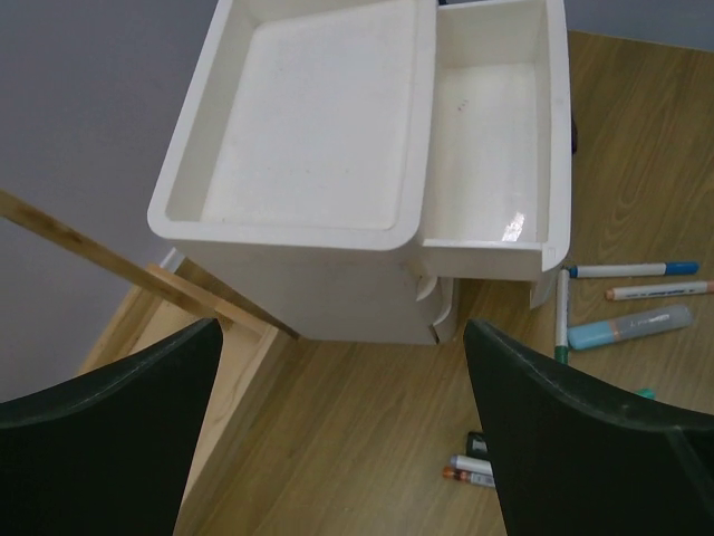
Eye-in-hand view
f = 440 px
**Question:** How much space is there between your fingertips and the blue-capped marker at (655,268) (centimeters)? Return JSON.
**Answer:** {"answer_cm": 44.8}

